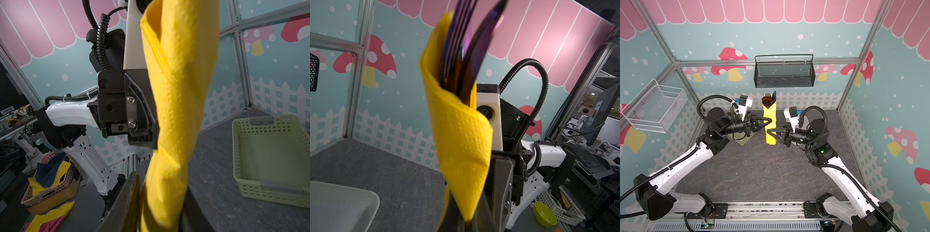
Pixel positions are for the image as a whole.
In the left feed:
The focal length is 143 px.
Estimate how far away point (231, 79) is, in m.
0.804
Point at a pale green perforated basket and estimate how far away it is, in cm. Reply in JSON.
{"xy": [282, 160], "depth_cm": 48.2}
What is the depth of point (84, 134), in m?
0.429
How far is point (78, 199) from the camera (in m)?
0.687
